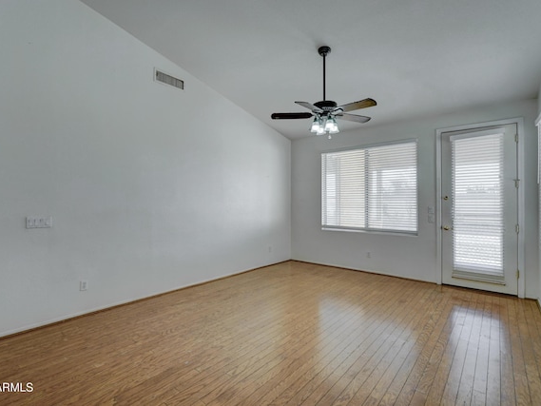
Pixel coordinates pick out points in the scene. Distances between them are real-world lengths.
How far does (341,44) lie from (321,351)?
3290mm

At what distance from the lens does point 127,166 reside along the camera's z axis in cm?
392

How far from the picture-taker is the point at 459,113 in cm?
457

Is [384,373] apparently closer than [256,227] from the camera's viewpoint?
Yes

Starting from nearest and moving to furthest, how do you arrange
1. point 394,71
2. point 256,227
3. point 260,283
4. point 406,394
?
1. point 406,394
2. point 394,71
3. point 260,283
4. point 256,227

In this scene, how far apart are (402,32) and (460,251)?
3.36 meters

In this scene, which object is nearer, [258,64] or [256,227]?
[258,64]

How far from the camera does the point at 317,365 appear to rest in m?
2.42

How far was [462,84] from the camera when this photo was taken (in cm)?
384

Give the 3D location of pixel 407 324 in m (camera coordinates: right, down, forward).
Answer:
(1.52, 1.35, 3.23)

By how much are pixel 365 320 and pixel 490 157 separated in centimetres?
310

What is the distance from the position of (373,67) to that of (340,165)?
8.24 ft

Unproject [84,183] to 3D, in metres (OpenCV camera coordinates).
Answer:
(-2.26, -0.23, 3.51)

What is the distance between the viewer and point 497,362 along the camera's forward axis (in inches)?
97.5

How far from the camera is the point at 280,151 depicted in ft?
21.5

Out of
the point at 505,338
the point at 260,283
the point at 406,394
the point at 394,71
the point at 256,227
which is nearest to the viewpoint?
the point at 406,394

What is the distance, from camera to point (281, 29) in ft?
10.9

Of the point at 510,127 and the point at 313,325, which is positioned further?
the point at 510,127

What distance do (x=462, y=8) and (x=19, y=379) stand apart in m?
4.85

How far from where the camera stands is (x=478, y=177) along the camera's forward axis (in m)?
4.39

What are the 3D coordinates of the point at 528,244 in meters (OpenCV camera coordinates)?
(3.55, 0.58, 4.02)

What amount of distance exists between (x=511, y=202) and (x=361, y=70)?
2.81m

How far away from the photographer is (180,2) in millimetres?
3211
